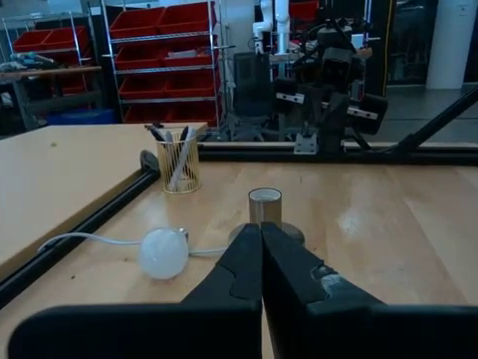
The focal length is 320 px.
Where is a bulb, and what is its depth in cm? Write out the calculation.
Location: (163, 254)
Edge pixels: (163, 228), (163, 278)
Size in the image = 278 − 228 = 50 px
Real size ≈ 5.7 cm
Depth = focal length × real size ÷ size in the image = 320 × 5.7 ÷ 50 = 36.5 cm
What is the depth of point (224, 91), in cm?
364.2
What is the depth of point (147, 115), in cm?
368.9
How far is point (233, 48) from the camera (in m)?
3.484
